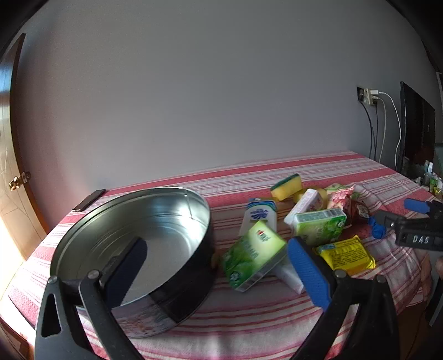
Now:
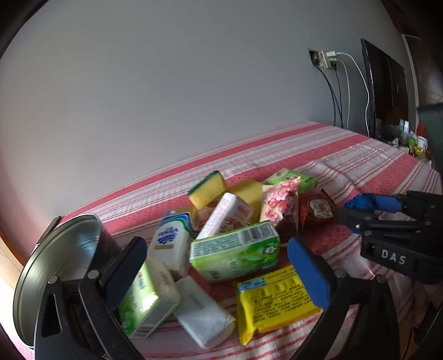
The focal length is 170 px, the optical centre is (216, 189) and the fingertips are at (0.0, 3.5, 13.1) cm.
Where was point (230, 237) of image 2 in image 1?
[319, 213]
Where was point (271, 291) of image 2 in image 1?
[339, 251]
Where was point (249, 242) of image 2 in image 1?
[331, 216]
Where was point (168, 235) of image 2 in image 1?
[260, 214]
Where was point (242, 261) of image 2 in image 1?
[325, 229]
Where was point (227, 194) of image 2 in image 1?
[310, 190]
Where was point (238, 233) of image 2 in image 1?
[323, 211]
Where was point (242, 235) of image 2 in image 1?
[326, 213]
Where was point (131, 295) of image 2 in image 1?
[249, 248]
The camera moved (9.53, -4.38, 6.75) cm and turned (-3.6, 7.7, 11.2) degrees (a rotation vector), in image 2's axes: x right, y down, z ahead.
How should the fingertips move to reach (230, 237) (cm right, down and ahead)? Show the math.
Match in image 1: (319, 213)
Lens distortion: too large to triangulate
Depth ≈ 13.4 cm
Right of the camera ≈ 1.2 cm
Down from the camera ≈ 3.9 cm
From the fingertips = (right, down, depth) − fingertips = (1.2, 3.9, 13.4) − (0.0, 3.5, 13.1) = (1.2, 0.4, 0.3) cm
If I closed now, would that point be between the fingertips? yes
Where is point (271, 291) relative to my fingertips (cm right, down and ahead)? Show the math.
Match in image 1: (339, 251)
Lens distortion: noticeable, but triangulation still works here
Corrected for the turn = (339, 251) rotated by (3.6, -7.7, -11.2) degrees = (313, 214)
Disparity in y = 214 − 291 = -77 px
Pixels from centre = 214 − 189 = 25 px
Depth = (focal length × move down − pixels from centre × move ahead) / disparity = (170 × (-4.38) − 25 × 6.75) / (-77) = (-744.6 − 168.75) / (-77) = -913.35 / (-77) = 11.9 cm
Right of the camera ≈ 4.6 cm
Down from the camera ≈ 8.6 cm
From the fingertips = (right, down, depth) − fingertips = (4.6, 8.6, 11.9) − (0.0, 3.5, 13.1) = (4.6, 5.1, -1.2) cm
If I closed now, would that point be between the fingertips? no
